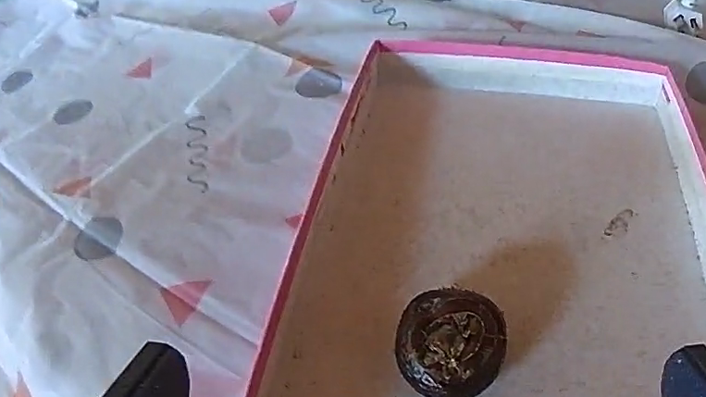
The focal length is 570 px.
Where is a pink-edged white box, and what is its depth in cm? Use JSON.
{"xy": [538, 179], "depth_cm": 29.6}
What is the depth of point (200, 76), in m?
0.376
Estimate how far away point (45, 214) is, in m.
0.276
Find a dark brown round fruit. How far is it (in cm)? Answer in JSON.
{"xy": [452, 334], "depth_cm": 20.2}
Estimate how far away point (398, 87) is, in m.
0.355
